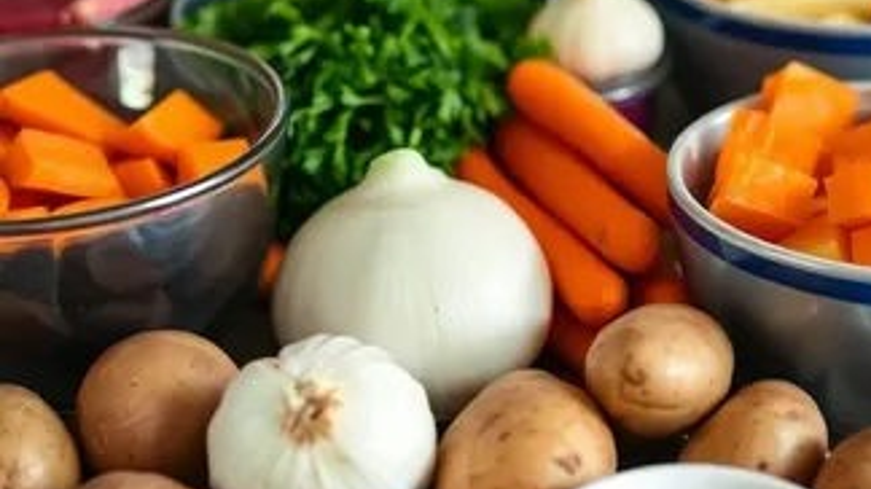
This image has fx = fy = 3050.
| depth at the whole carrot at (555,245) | 1034 millimetres. |
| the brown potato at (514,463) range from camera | 899 millimetres. |
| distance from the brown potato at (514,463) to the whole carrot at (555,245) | 148 millimetres. |
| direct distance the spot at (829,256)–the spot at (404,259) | 135 millimetres. |
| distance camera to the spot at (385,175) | 999 millimetres. |
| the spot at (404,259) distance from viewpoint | 974 millimetres. |
